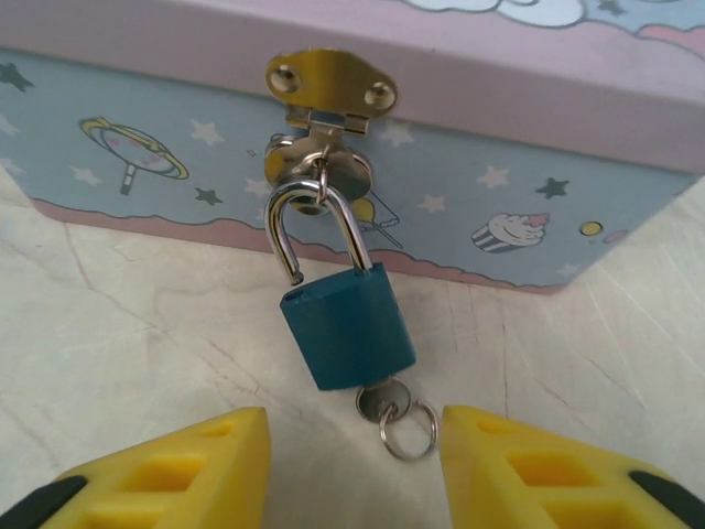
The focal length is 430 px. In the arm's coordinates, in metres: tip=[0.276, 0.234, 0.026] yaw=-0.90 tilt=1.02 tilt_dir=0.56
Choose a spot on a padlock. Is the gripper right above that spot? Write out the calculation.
Padlock: pixel (348, 325)
Spot straight below the gripper: (343, 442)
Gap right in the image ≈ -0.003 m
Gap up in the image ≈ 0.019 m
Image right, in the arm's axes = (cos(yaw), sin(yaw)) = (cos(-0.90), sin(-0.90)) = (0.622, -0.783)
Image up, in the arm's axes = (-sin(yaw), cos(yaw)) = (0.783, 0.622)
Move = gap right · image right + gap up · image up = -0.003 · (0.622, -0.783) + 0.019 · (0.783, 0.622) = (0.013, 0.014) m
Target = tip + move = (0.276, 0.234) + (0.013, 0.014) = (0.289, 0.248) m
Distance to move = √(0.013² + 0.014²) = 0.019 m
Lined up (within 0.02 m)? 0.019 < 0.02, so yes
